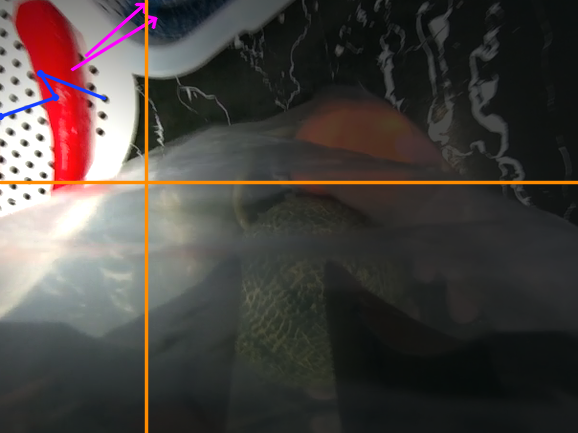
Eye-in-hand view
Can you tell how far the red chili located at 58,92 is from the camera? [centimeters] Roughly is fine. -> 25 centimetres
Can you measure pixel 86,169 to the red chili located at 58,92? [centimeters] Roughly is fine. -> 5 centimetres
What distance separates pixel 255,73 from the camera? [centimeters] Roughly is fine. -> 28 centimetres
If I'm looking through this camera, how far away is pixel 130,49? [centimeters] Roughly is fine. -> 18 centimetres
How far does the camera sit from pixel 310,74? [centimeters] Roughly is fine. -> 29 centimetres
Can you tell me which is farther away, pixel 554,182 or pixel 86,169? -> pixel 554,182
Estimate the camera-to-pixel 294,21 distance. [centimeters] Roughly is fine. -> 28 centimetres
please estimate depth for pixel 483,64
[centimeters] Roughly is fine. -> 29 centimetres
